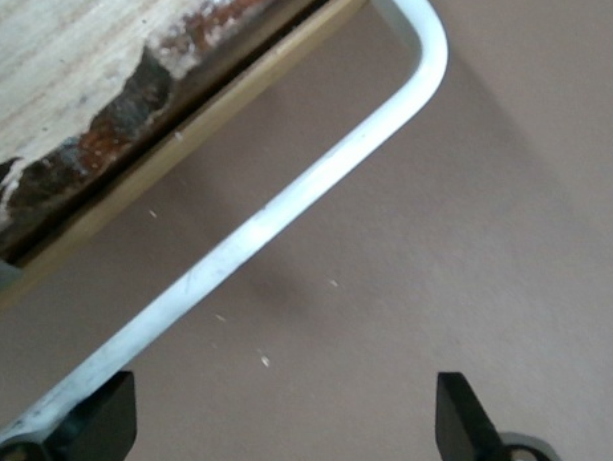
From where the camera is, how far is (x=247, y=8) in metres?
0.111

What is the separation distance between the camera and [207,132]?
0.147m

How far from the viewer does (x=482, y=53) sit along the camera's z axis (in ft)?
0.905

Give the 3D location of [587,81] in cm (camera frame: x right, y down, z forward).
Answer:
(15.8, -8.3, 28.0)

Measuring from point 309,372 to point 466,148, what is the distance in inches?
5.82

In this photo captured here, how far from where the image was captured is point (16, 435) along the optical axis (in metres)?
0.130

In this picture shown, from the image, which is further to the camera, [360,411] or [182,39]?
[360,411]

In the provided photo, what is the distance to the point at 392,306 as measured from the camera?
279 mm

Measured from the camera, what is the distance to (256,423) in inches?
10.88

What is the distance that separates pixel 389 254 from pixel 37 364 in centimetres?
19.1

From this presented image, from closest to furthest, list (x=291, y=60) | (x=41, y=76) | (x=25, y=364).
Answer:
(x=41, y=76), (x=291, y=60), (x=25, y=364)

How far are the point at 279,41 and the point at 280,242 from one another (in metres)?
0.149

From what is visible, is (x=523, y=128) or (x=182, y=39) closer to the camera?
(x=182, y=39)

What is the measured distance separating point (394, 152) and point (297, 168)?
0.053 meters

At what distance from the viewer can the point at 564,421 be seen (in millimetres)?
287

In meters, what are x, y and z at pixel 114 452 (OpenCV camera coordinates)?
(-0.052, 0.060, 0.143)

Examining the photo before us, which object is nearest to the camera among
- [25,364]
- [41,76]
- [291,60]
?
[41,76]

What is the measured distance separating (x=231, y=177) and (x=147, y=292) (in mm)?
74

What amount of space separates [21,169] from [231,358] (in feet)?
0.601

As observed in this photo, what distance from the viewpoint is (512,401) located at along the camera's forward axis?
0.285 m

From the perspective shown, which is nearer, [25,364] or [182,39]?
[182,39]

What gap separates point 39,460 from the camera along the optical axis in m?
0.114

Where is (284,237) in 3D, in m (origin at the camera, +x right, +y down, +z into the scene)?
(-0.011, 0.003, 0.274)
